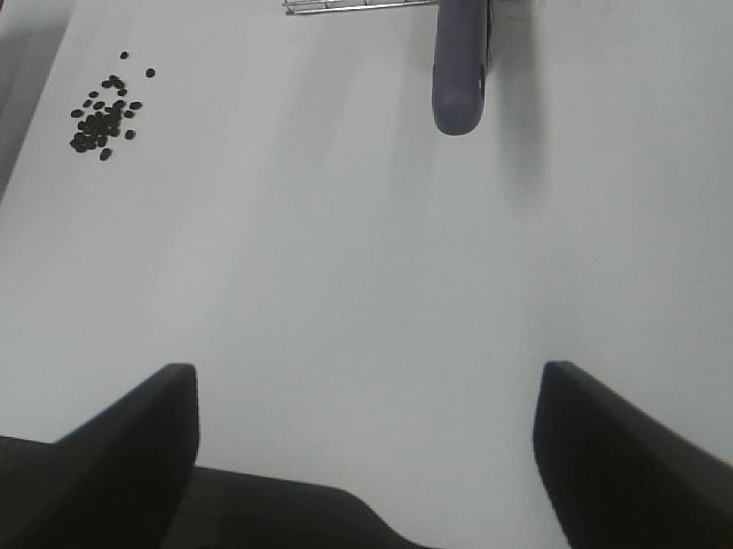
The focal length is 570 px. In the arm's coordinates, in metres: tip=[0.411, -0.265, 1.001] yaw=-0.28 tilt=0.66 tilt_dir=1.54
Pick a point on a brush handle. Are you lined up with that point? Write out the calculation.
Brush handle: at (460, 69)
Where the gripper would land, going straight down: (433, 412)
Error right in the image ~ 0.025 m
Error up in the image ~ 0.176 m
Image right, in the arm's axes = (cos(yaw), sin(yaw)) = (cos(-0.28), sin(-0.28)) = (0.961, -0.276)
Image up, in the arm's axes = (-sin(yaw), cos(yaw)) = (0.276, 0.961)
Move = error right * image right + error up * image up = 0.025 * (0.961, -0.276) + 0.176 * (0.276, 0.961) = (0.073, 0.162) m
Goal = tip + move = (0.411, -0.265) + (0.073, 0.162) = (0.484, -0.103) m
Distance to move = sqrt(0.073**2 + 0.162**2) = 0.178 m
Lined up (within 0.02 m)? 0.178 >= 0.02, so no
